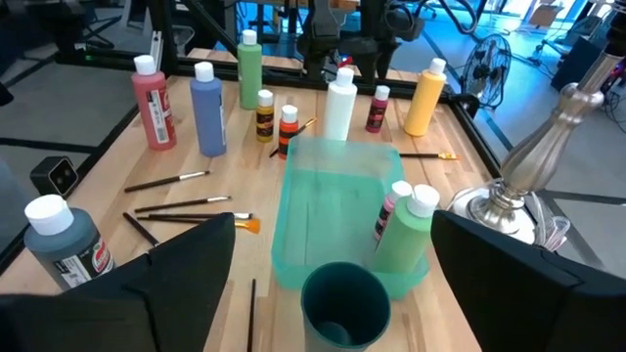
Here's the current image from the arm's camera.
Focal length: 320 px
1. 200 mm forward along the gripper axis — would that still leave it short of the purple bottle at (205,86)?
Yes
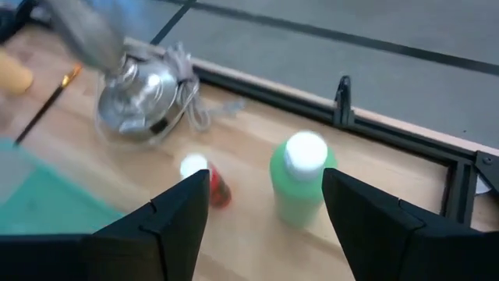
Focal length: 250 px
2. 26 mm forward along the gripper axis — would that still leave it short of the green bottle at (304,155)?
Yes
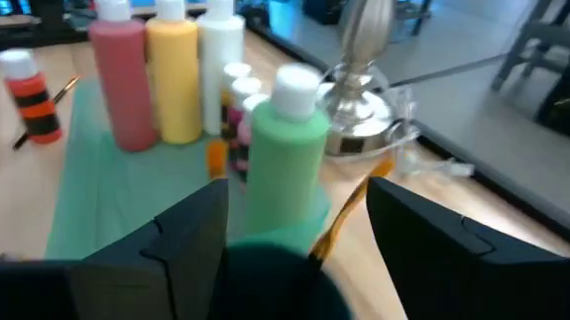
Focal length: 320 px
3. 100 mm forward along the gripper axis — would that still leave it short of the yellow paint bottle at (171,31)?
Yes
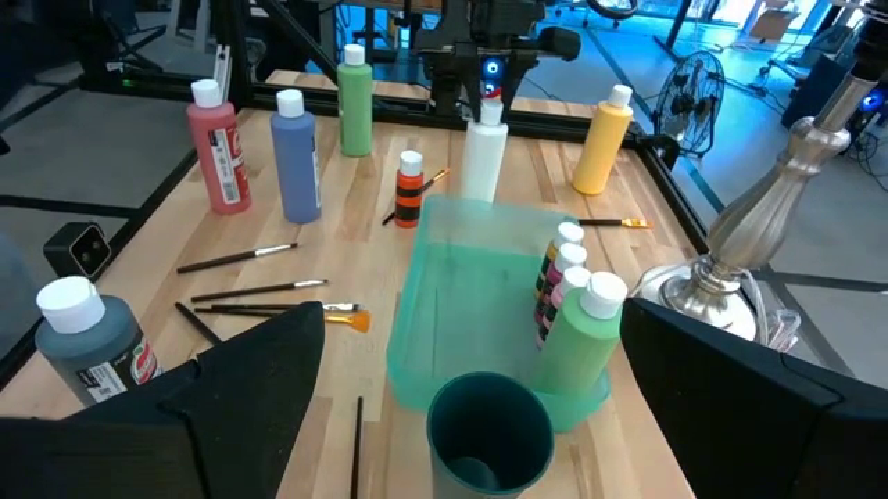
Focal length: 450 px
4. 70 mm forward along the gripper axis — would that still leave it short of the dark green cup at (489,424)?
Yes
